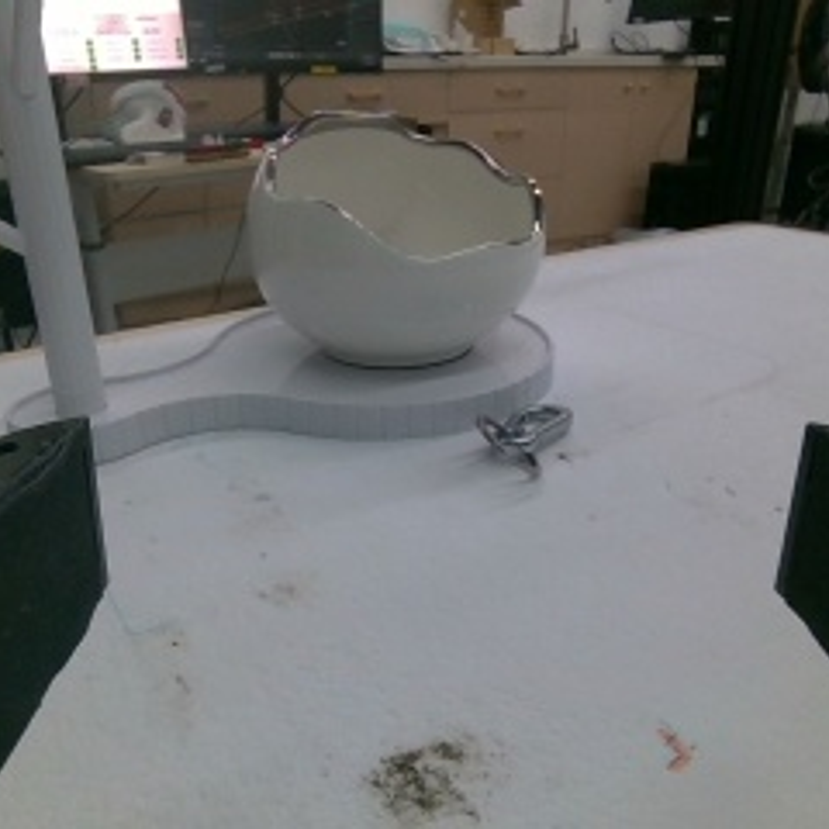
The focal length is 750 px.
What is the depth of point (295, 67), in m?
1.832
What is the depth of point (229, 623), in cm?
20.0
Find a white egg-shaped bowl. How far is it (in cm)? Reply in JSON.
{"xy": [395, 219], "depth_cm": 39.4}
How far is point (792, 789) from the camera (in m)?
0.153
